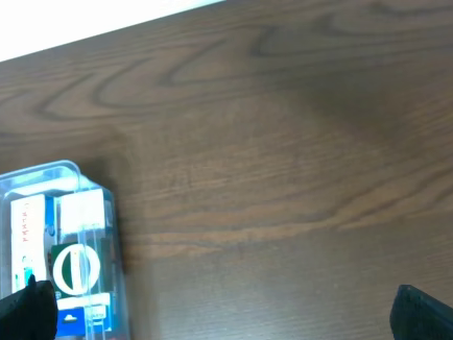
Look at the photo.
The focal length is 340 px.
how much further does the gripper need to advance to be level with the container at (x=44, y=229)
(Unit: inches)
10.4

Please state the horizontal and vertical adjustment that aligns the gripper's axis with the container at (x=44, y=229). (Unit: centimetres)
left 21.2 / down 14.0

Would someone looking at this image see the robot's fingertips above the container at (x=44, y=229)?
no

